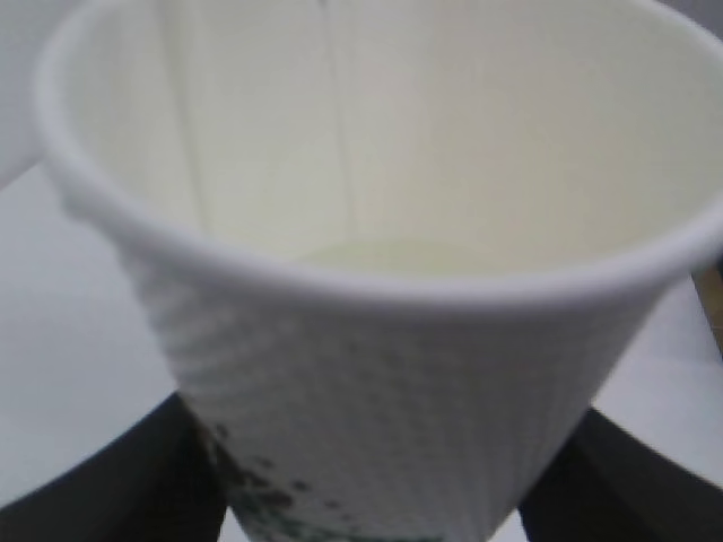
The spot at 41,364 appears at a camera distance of 34 centimetres.
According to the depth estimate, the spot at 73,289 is 40 centimetres from the camera.
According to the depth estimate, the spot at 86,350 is 35 centimetres from the camera.
